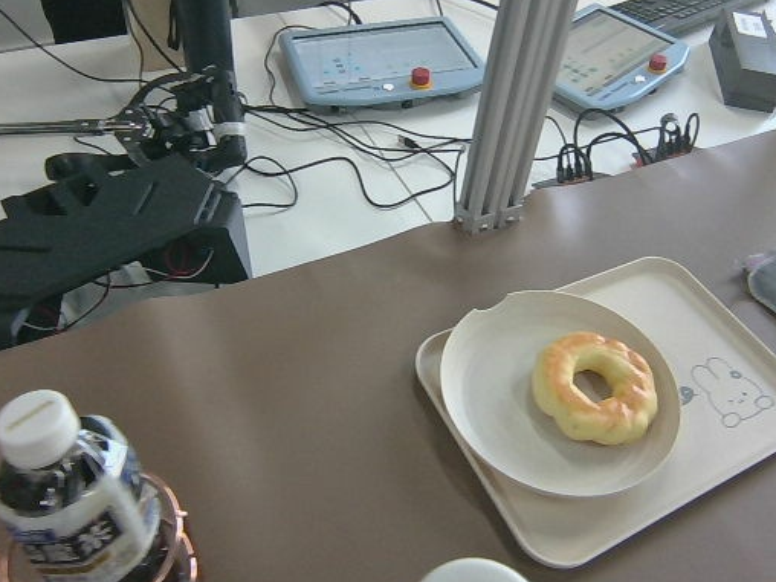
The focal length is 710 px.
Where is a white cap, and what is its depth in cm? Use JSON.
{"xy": [35, 426], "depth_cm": 30.4}
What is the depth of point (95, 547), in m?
0.336
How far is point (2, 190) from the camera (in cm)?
86.0
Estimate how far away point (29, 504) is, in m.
0.313
